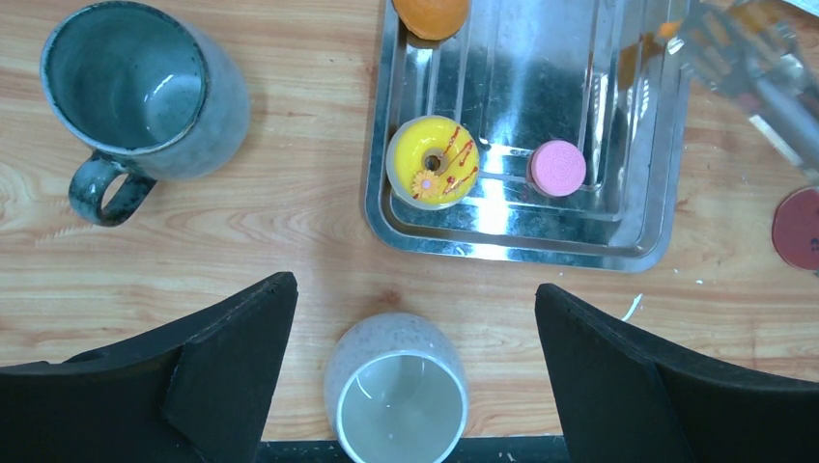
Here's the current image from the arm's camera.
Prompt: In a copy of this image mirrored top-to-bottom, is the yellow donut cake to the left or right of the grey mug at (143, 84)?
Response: right

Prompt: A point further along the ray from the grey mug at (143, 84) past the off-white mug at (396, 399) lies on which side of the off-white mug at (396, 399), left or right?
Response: right

